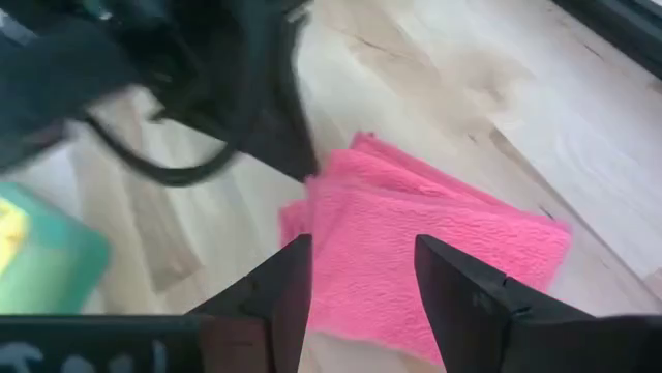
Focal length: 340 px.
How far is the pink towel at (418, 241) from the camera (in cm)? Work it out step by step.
Real size ≈ 10.7 cm
Edges: (373, 341), (449, 176)
Size in the image = √((449 − 373)² + (341 − 176)²) = 182 px
Distance = focal length × real size / size in the image = 340 × 10.7 / 182 = 20.0 cm
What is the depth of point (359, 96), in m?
0.26
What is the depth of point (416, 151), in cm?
22.9
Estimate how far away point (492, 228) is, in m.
0.17
